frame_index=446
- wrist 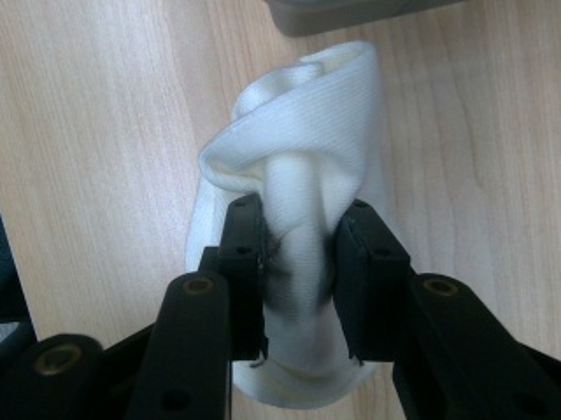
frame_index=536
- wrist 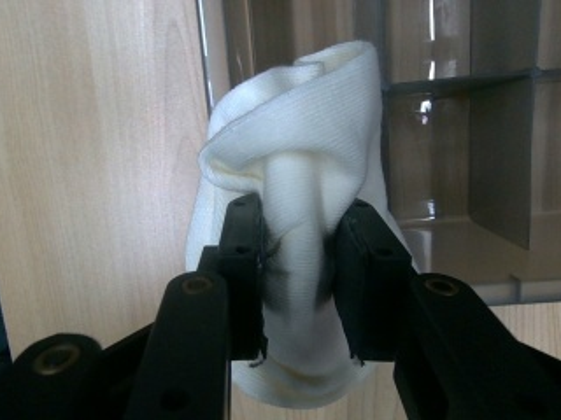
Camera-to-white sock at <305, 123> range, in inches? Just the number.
3.7
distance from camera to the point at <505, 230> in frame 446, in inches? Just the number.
8.0
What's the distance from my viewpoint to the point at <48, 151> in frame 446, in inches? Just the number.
7.6
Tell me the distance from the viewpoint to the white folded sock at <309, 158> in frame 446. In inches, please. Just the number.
3.8
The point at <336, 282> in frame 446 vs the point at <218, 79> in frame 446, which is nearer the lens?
point at <336, 282> in frame 446
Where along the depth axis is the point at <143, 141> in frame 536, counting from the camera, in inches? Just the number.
8.1
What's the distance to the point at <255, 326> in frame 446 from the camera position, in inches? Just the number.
3.2
